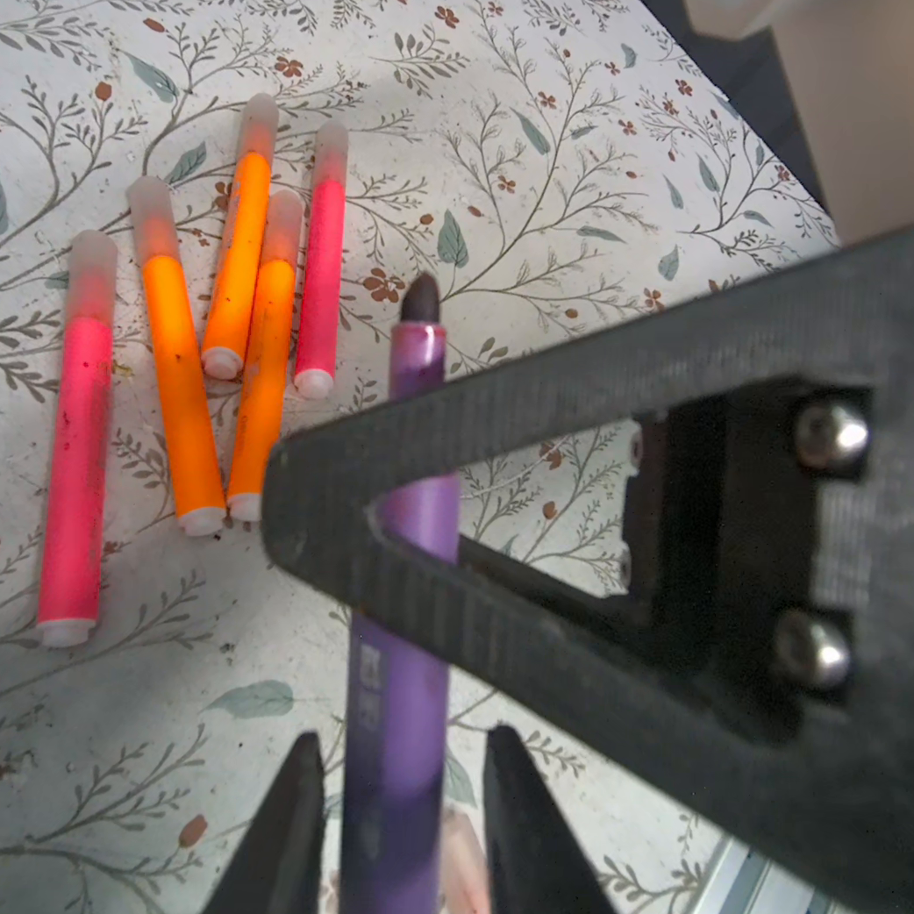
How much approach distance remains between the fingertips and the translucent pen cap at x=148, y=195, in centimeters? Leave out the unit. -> 18.4
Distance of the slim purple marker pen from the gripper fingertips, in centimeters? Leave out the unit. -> 1.6
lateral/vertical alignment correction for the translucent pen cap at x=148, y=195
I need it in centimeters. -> left 9.7 / up 5.9
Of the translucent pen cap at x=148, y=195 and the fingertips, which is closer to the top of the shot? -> the translucent pen cap at x=148, y=195
